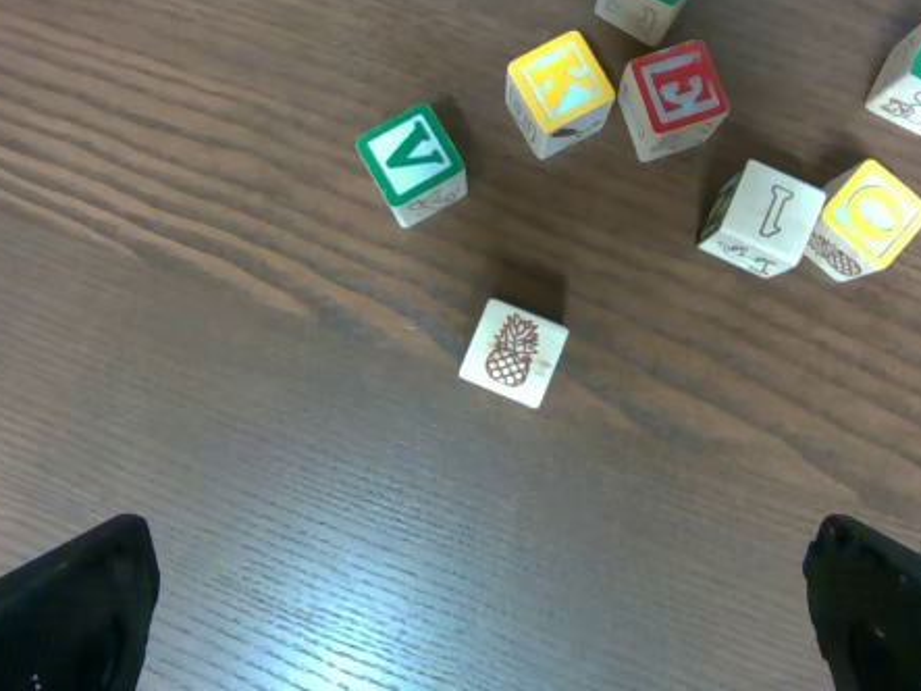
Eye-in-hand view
Image vertical correction to aim the gripper at the block located at (560, 88) = Up
side shift to align with the yellow cube located at (874, 219) = Right by 14 cm
fingertip plane to the yellow cube located at (874, 219) = 16 cm
the block located at (560, 88) left or right of hand = Right
